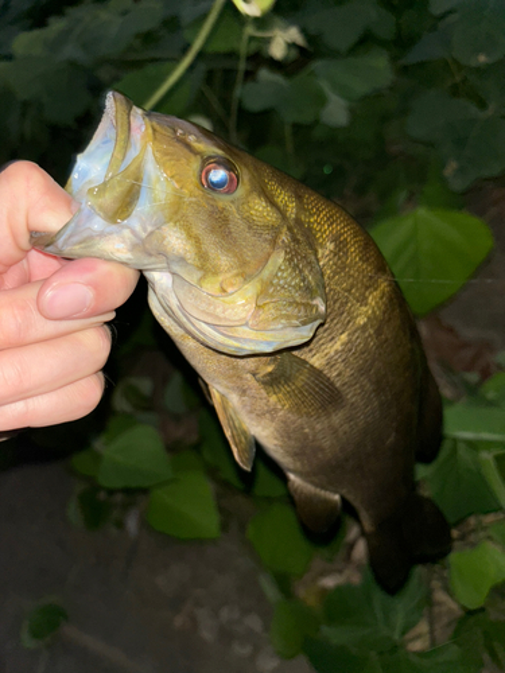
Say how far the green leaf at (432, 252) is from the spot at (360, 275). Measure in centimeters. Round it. Roughly 16 cm.
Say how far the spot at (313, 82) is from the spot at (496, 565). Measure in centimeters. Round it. Roughly 38 cm.
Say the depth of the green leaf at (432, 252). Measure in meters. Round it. Roughly 0.49 m from the viewpoint.
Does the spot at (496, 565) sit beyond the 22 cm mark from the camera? Yes
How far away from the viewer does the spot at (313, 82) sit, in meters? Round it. Close to 0.52 m.
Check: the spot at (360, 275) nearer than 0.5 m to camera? Yes
